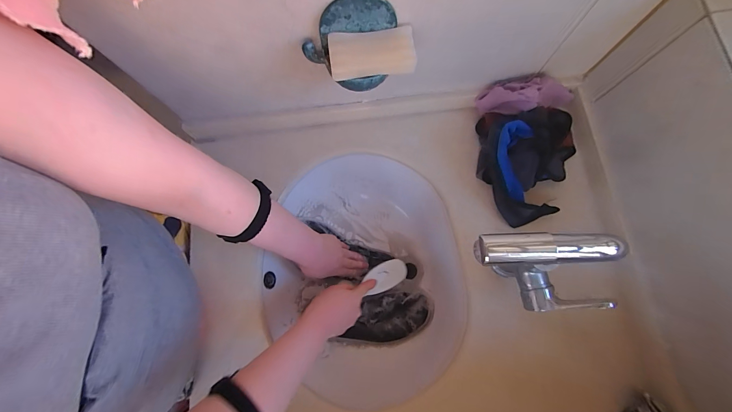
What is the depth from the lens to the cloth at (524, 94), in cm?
51.5
